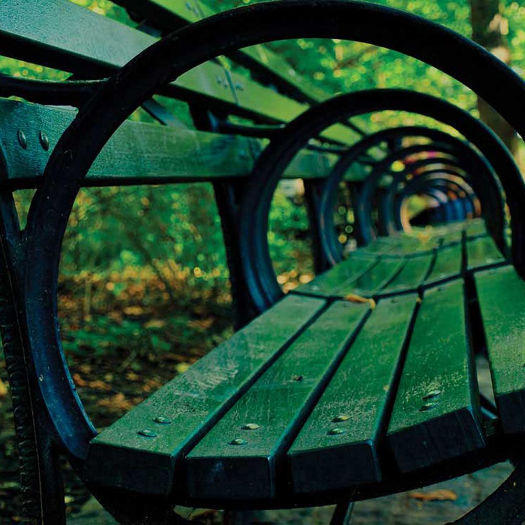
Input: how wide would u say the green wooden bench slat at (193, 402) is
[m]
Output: 0.07 metres
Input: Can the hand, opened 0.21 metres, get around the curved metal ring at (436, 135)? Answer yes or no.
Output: no
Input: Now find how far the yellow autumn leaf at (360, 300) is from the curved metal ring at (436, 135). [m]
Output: 0.58 metres
